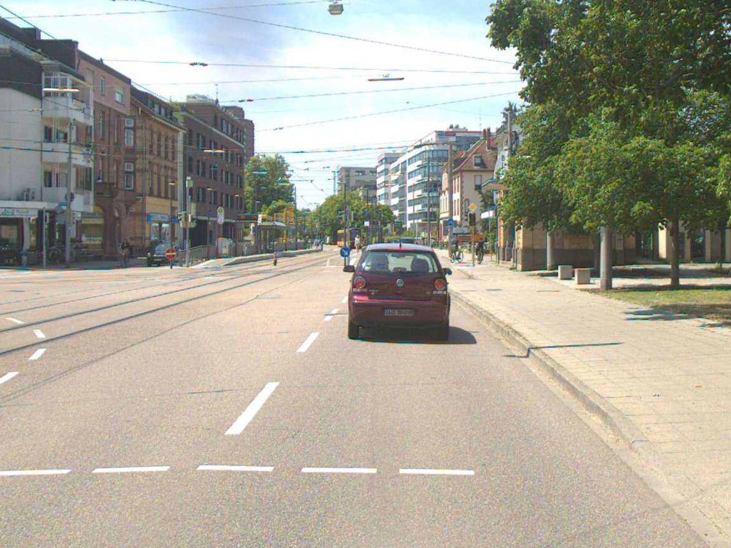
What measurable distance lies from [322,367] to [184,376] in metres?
1.65

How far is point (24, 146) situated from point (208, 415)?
58.2 meters

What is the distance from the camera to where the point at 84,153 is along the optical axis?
227 feet

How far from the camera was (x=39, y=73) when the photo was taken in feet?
216

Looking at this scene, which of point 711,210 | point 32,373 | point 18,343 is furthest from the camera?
point 711,210

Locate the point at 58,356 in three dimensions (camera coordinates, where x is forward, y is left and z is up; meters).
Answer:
(14.66, 4.33, -1.11)

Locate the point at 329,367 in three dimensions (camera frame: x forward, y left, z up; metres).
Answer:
(12.47, 0.43, -1.08)

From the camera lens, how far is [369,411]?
9.39 metres

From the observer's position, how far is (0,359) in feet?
47.4

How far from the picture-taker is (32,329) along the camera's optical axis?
19.5 m

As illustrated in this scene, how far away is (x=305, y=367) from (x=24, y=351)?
5.36 m

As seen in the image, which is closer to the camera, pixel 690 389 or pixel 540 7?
pixel 690 389

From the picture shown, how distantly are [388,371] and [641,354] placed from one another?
3.17 meters

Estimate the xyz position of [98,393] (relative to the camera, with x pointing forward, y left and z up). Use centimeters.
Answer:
(1087, 279, -119)

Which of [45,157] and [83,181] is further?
[83,181]

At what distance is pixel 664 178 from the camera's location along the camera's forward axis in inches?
1129

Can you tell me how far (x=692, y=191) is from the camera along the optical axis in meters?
28.7

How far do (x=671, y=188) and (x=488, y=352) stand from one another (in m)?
14.9

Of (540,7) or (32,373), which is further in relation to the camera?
(540,7)

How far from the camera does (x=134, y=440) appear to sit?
8.03 m

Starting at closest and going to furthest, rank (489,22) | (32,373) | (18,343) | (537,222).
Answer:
(32,373), (18,343), (489,22), (537,222)

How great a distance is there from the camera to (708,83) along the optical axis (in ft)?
60.7

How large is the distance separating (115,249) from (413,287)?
211 ft
